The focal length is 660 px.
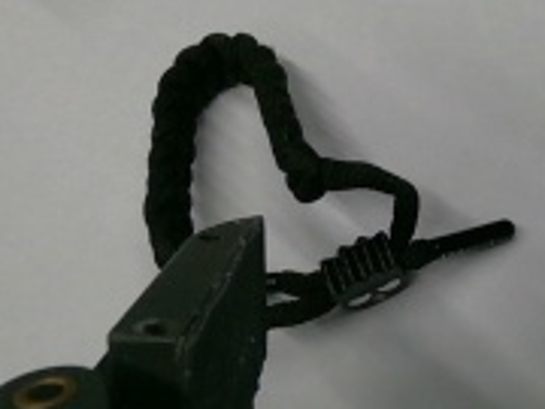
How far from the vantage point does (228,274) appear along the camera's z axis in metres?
0.08

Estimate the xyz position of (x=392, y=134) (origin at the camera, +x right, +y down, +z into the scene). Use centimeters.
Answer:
(2.7, -1.6, 14.6)

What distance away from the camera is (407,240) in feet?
0.42

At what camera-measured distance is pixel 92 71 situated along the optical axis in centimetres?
18.2

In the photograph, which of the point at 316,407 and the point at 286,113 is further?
the point at 286,113

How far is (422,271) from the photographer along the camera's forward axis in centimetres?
13.0

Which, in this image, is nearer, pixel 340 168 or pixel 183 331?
pixel 183 331

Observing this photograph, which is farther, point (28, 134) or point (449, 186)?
point (28, 134)

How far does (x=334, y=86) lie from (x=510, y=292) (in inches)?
2.53

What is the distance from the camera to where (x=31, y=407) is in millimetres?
67

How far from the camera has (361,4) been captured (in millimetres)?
165

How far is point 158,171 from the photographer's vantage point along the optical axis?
15.4 cm

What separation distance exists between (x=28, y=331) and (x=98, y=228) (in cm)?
2.6

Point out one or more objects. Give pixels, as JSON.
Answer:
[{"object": "bracelet", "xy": [243, 137]}]

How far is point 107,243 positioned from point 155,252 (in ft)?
0.05

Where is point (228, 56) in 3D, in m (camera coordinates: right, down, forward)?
(-0.010, -0.035, 0.161)

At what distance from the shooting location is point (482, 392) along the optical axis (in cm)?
11.7
